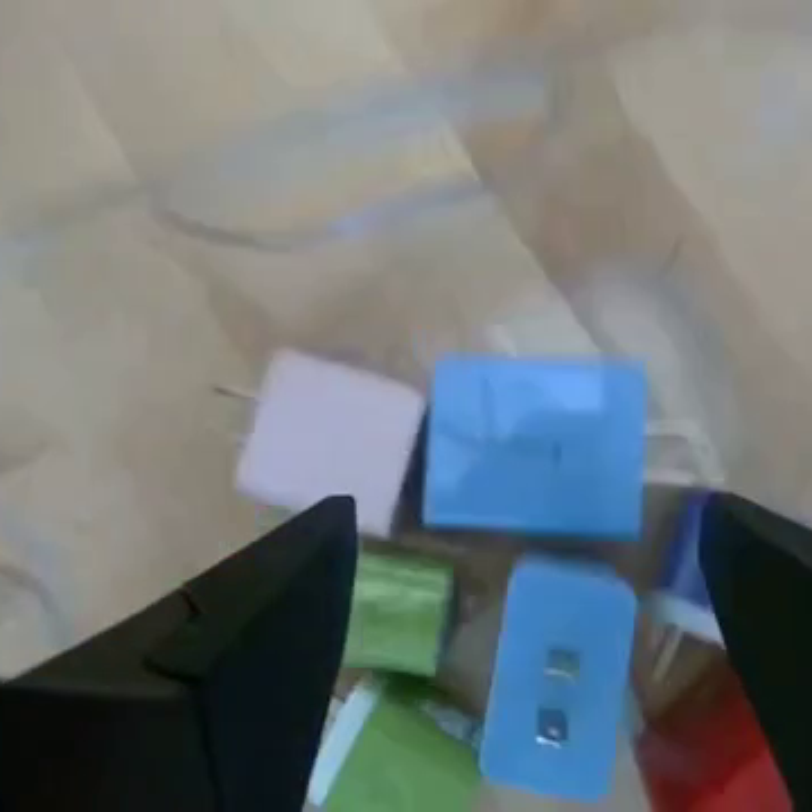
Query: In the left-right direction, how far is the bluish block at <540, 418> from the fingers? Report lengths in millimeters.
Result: Right: 7 mm.
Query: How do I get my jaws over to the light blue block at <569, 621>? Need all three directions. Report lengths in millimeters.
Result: Right: 10 mm, down: 36 mm, forward: 25 mm.
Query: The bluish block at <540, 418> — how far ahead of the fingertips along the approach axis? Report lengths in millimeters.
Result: 69 mm.
